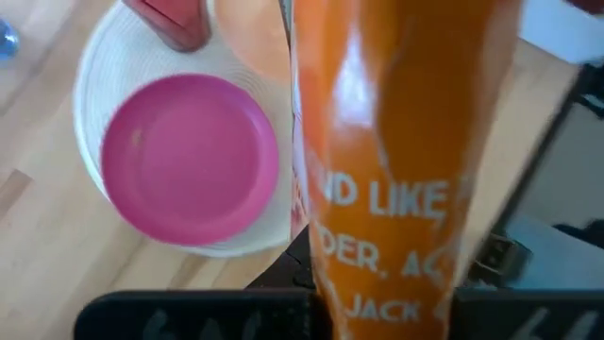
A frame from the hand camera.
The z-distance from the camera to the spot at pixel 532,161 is four hundred twenty-six millimetres.
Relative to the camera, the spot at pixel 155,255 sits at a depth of three hundred sixty-five millimetres.
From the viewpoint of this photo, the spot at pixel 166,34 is three hundred twenty millimetres away.
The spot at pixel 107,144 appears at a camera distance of three hundred thirty-eight millimetres.
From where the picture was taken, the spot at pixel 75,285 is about three hundred fifty-four millimetres away.
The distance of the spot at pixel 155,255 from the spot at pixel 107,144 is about one hundred forty millimetres.
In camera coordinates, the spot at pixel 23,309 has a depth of three hundred forty-eight millimetres.
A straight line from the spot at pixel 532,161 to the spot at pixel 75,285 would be six hundred twelve millimetres long.
